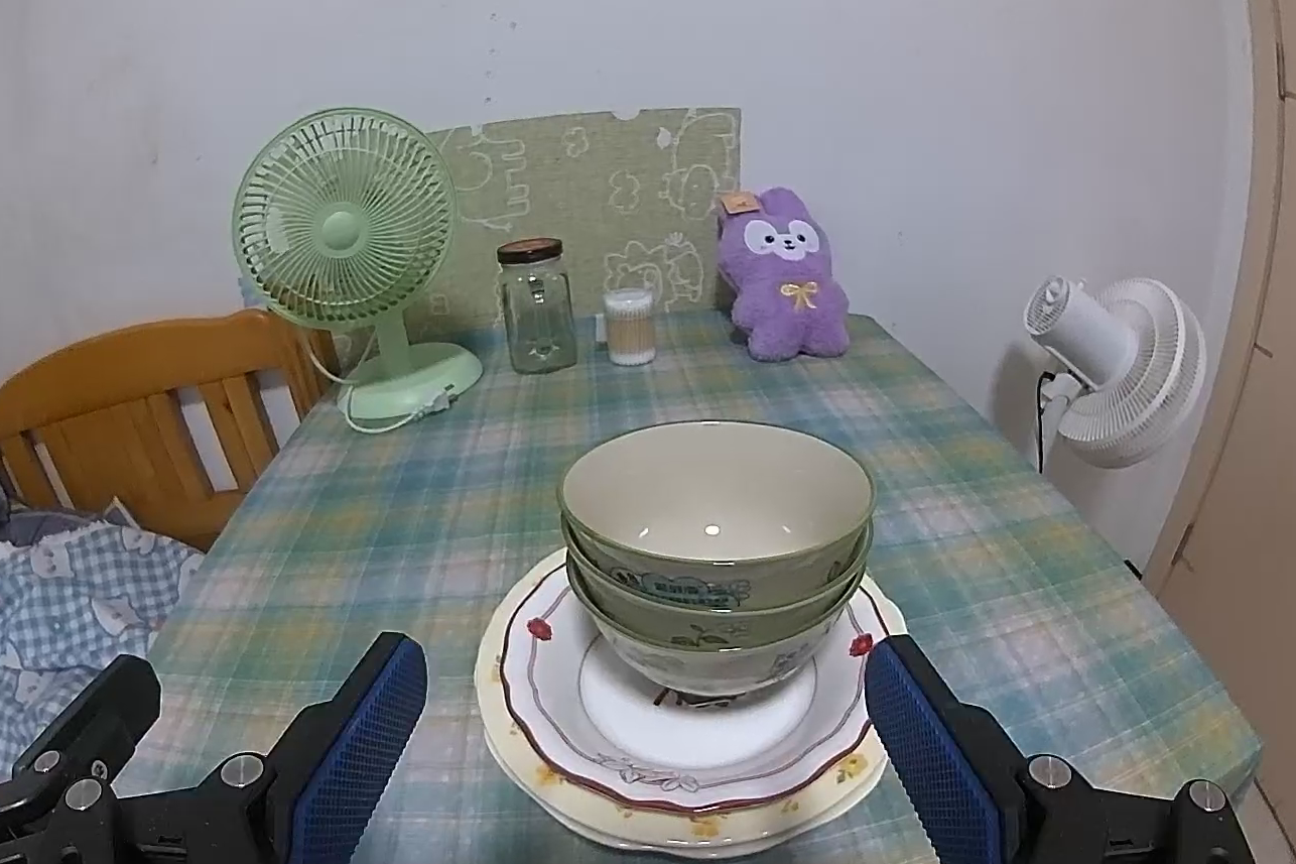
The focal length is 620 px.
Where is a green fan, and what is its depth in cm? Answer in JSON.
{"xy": [348, 203], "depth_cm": 45.5}
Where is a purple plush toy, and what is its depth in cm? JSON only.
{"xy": [790, 307], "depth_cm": 64.3}
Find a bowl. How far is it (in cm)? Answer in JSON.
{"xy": [706, 512], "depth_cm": 27.9}
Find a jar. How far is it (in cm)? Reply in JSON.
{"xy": [538, 317], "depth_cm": 63.0}
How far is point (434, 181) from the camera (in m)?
0.494
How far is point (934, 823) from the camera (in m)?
0.077
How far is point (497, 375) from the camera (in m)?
0.679
